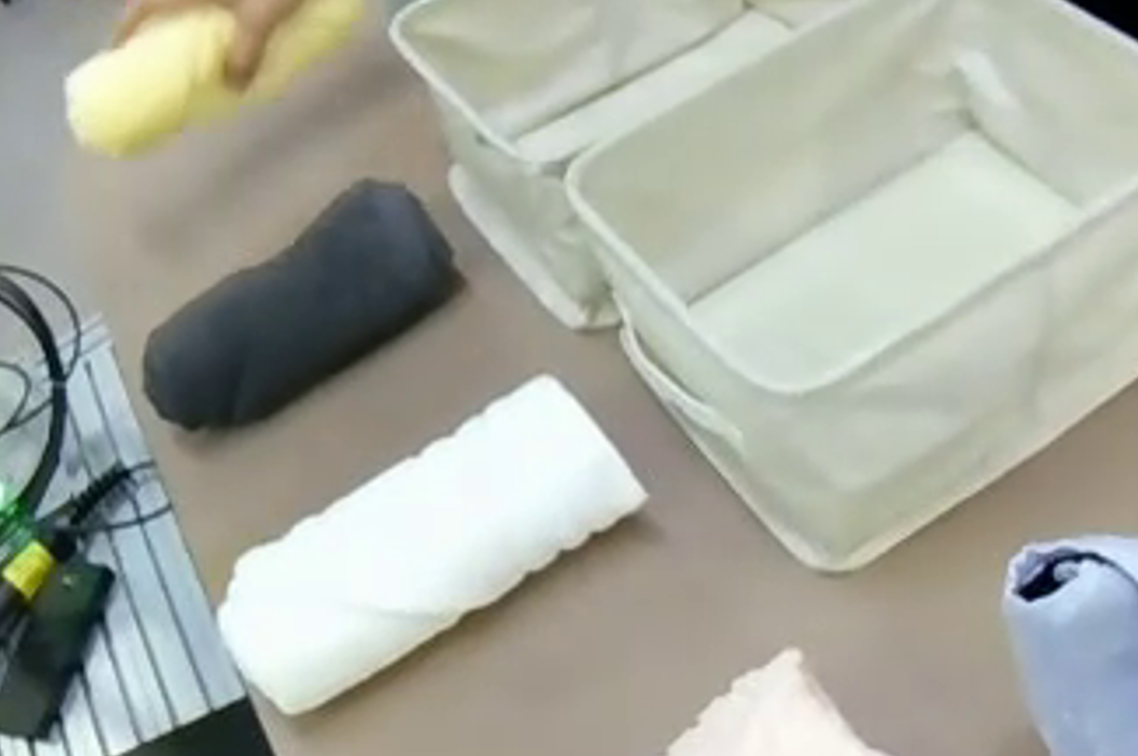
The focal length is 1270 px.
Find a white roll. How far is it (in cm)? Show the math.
Pixel: (421, 547)
Edge pixels: (235, 659), (603, 436)
Size in the image = √((603 - 235)² + (659 - 436)²) = 430 px
Physical size ≈ 21.6 cm
Depth = focal length × physical size / size in the image = 1270 × 21.6 / 430 = 63.8 cm
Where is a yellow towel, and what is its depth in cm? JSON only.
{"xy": [180, 57], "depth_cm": 78.1}
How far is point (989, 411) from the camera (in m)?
0.571
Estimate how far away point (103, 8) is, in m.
3.320
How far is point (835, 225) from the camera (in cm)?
74.2
